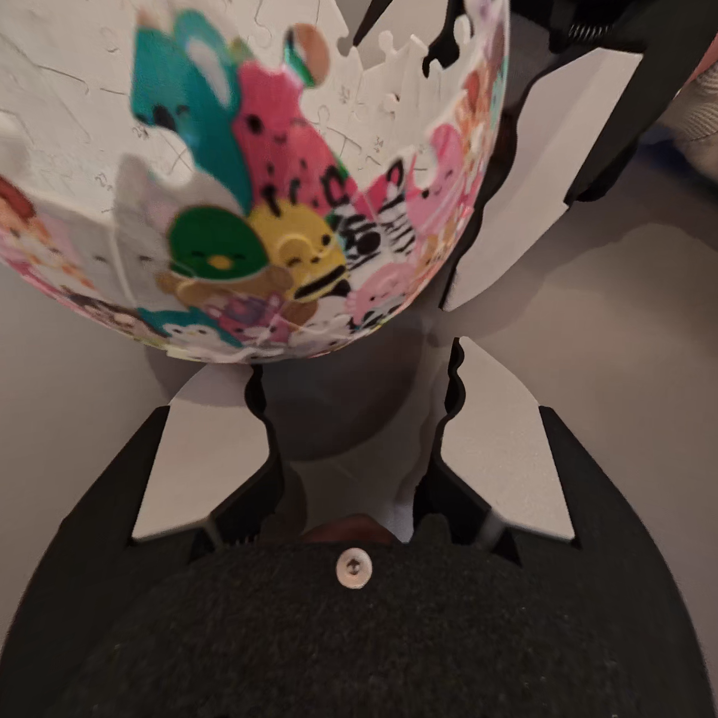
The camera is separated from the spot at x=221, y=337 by 6.2 cm.
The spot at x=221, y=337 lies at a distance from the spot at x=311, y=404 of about 8.3 cm.
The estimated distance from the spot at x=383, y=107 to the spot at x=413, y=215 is 3.0 cm.
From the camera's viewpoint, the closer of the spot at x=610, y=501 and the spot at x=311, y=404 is the spot at x=610, y=501.
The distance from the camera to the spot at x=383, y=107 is 6.4 cm.
